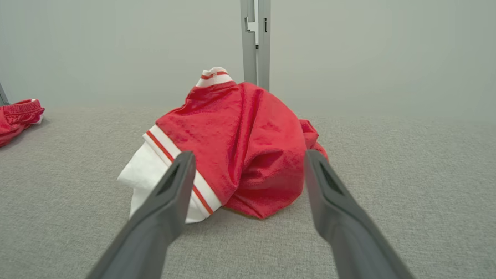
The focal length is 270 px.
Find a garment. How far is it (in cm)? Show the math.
Position in the image: (248, 138)
Edge pixels: (155, 124), (284, 206)
Size in the image = √((284 − 155)² + (206 − 124)²) = 153 px
True size ≈ 14.5 cm
Depth = focal length × true size ÷ size in the image = 270 × 14.5 ÷ 153 = 25.6 cm
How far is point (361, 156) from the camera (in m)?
0.354
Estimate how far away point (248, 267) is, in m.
0.226
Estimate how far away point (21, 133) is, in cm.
46.7
